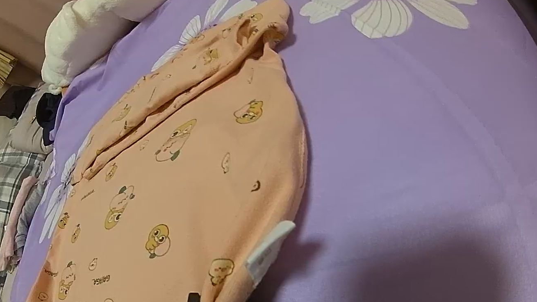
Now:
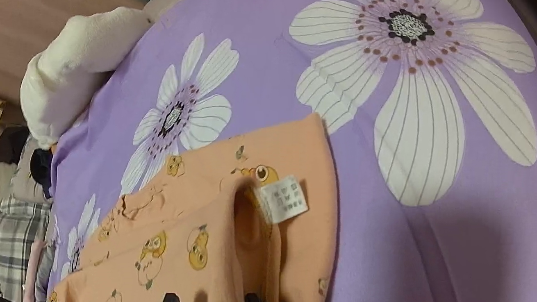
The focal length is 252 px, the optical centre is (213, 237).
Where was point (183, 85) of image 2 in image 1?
[206, 26]
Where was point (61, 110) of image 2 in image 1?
[83, 49]
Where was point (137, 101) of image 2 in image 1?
[159, 43]
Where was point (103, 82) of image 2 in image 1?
[127, 32]
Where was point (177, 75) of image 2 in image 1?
[201, 21]
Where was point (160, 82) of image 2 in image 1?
[184, 27]
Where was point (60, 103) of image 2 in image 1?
[85, 42]
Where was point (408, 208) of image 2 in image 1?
[376, 38]
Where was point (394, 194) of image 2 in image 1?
[366, 35]
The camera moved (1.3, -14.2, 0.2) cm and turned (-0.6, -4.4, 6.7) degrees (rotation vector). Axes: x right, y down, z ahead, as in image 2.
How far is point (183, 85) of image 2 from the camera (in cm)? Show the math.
Same point in image 1: (206, 26)
Lens distortion: too large to triangulate
Depth by eye ≈ 30.6 cm
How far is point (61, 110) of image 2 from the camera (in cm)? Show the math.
Same point in image 1: (83, 49)
Lens distortion: too large to triangulate
Depth by eye ≈ 46.2 cm
